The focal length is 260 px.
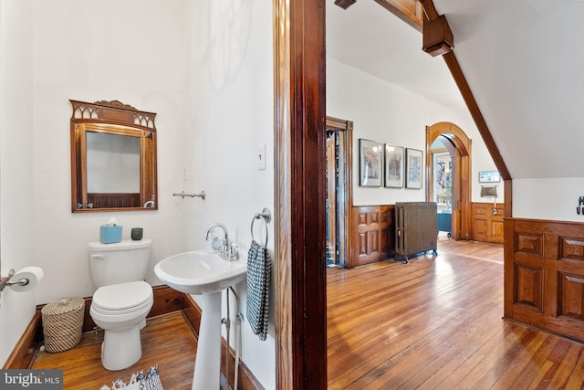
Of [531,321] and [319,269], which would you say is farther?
[531,321]

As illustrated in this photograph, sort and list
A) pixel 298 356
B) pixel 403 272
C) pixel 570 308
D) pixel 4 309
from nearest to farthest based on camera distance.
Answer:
pixel 298 356, pixel 4 309, pixel 570 308, pixel 403 272

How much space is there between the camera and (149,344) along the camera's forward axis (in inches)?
78.5

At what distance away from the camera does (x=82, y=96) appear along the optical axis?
2.23 m

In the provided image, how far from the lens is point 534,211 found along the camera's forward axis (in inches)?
83.0

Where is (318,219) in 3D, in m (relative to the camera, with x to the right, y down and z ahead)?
(0.11, 0.10, 1.08)

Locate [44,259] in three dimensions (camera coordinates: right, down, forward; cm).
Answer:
(-198, 52, 208)

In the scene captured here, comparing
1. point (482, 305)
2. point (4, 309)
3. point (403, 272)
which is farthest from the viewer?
point (403, 272)

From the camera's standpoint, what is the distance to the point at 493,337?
197cm

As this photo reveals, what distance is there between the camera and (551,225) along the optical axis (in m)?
2.00

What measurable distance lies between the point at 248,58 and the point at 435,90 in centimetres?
439

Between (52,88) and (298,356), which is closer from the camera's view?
(298,356)

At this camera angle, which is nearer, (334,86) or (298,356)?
(298,356)

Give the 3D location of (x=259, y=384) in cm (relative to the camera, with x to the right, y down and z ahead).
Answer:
(-16, 92, 126)

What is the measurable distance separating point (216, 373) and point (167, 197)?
5.69ft

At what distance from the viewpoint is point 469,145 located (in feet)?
19.6

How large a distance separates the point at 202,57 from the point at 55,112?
1.27m

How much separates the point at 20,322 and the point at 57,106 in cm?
162

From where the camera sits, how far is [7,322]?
4.80 ft

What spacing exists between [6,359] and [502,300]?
3.89 meters

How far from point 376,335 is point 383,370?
39 centimetres

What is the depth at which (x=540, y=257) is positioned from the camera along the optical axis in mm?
2053

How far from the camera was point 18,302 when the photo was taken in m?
1.65
